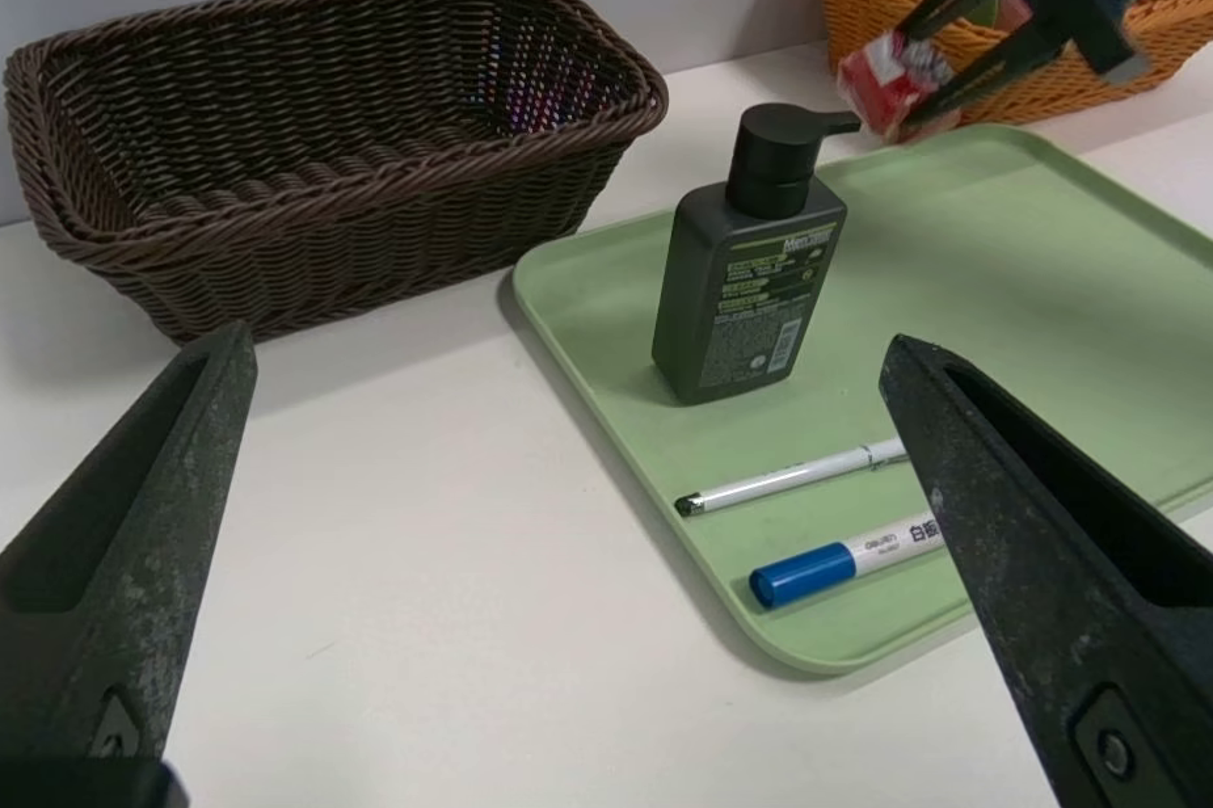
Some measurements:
**For a two-finger grasp, how wide is the dark pump bottle seen at (755, 227)? Answer in a sentence.**
The dark pump bottle seen at (755, 227) measures 7 centimeters across.

**Judging from the image, how far is the marker seen at (877, 453) from the dark pump bottle seen at (755, 227)? Answer in a sentence.**
The 3D distance between the marker seen at (877, 453) and the dark pump bottle seen at (755, 227) comes to 12 centimeters.

**The blue cap seen at (801, 575) or the marker seen at (877, 453): which one is nearer the camera? Answer in a sentence.**
From the camera's viewpoint, the closer of the blue cap seen at (801, 575) and the marker seen at (877, 453) is the blue cap.

